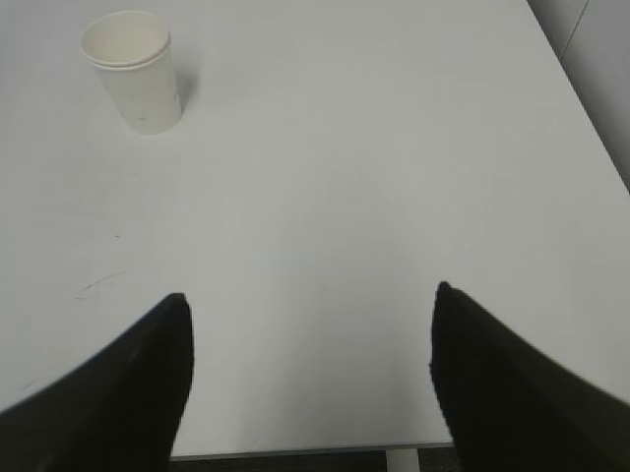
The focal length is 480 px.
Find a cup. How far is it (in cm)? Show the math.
Position in the image: (136, 74)
Endpoints: (106, 90), (170, 52)
Size in pixels = √((170 − 106)² + (90 − 52)²) = 74 px
True size ≈ 6.2 cm
Distance from the camera = focal length × true size ÷ size in pixels = 480 × 6.2 ÷ 74 = 40.2 cm
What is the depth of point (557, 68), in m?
0.512
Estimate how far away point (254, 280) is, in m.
0.368
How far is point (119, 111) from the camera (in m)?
0.438
